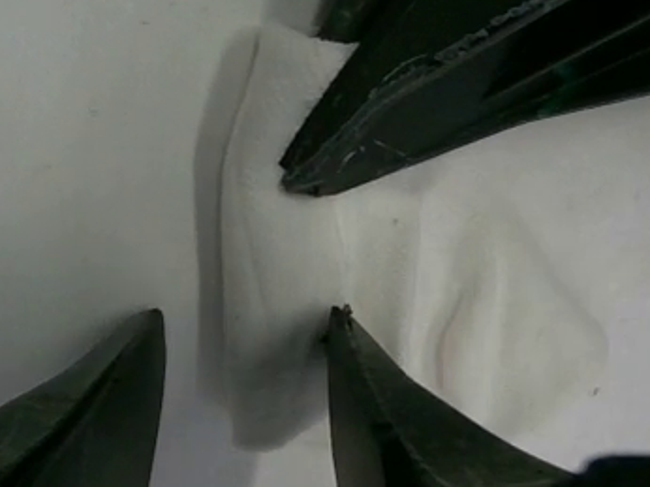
Question: How much distance separates the camera from pixel [186, 288]? (Unit: cm) Answer in JSON.
Answer: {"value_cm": 15.0}

Question: From the camera, how far is pixel [513, 23]? (Unit: cm) Answer in JSON.
Answer: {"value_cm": 10.0}

Question: Tell me the distance from the camera to pixel [132, 115]. (Unit: cm) Answer in JSON.
Answer: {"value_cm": 13.4}

Question: depth from camera for pixel [153, 222]
(Unit: cm) Answer in JSON.
Answer: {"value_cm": 14.2}

